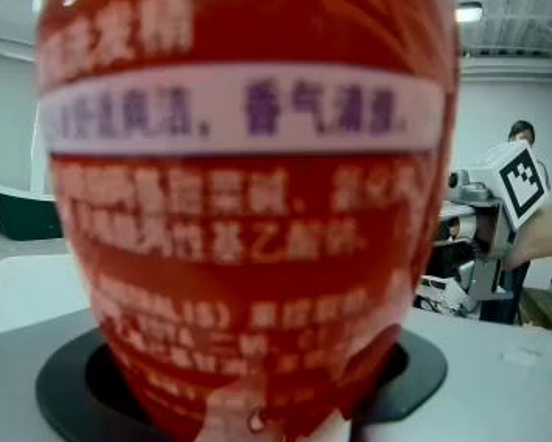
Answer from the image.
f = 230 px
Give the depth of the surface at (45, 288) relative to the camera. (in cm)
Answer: 66.6 centimetres.
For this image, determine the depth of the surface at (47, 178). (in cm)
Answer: 240.2 centimetres.
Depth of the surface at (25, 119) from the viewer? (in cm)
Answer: 194.5 centimetres.
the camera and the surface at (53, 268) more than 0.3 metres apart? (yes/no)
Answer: Yes.
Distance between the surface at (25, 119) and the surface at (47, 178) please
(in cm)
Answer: 92.5 centimetres.
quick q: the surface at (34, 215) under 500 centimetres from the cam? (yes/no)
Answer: Yes.
